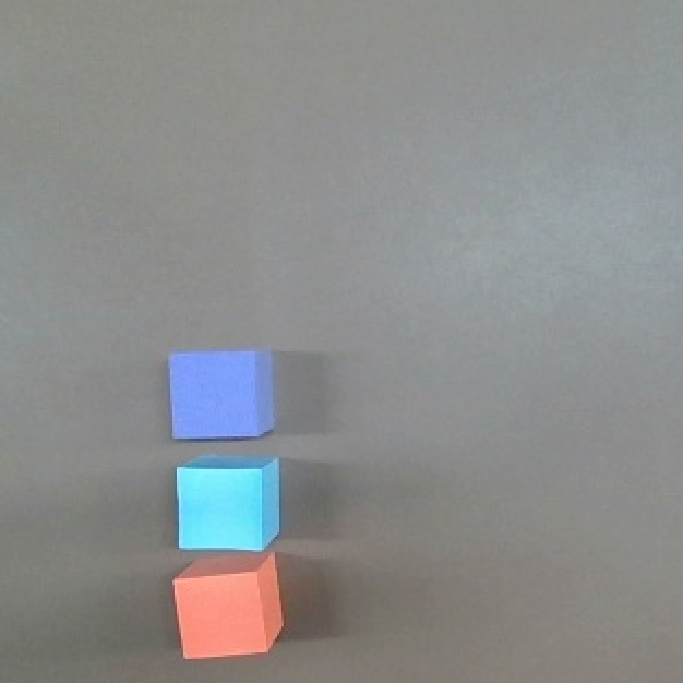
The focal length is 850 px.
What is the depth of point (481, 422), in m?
0.64
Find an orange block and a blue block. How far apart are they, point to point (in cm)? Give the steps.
Orange block: at (228, 592), depth ~ 60.5 cm
Blue block: at (228, 494), depth ~ 59.1 cm
Difference across the image ~ 7.1 cm
Depth difference = 60.5 - 59.1 = 1.4 cm
Straight-line distance = sqrt(difference across the image**2 + depth difference**2) = sqrt(7.1**2 + 1.4**2) = 7.2 cm
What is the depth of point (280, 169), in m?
0.62
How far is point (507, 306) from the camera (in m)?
0.63
